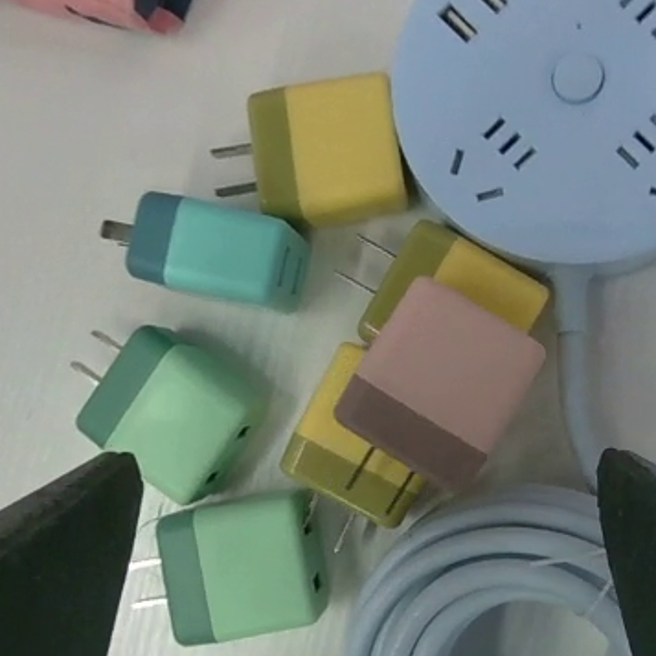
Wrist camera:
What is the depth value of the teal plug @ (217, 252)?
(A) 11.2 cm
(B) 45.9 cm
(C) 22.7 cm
(C) 22.7 cm
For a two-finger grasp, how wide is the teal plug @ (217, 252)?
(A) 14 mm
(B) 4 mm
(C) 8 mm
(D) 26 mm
(D) 26 mm
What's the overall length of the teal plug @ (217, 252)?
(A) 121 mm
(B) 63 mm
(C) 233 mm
(B) 63 mm
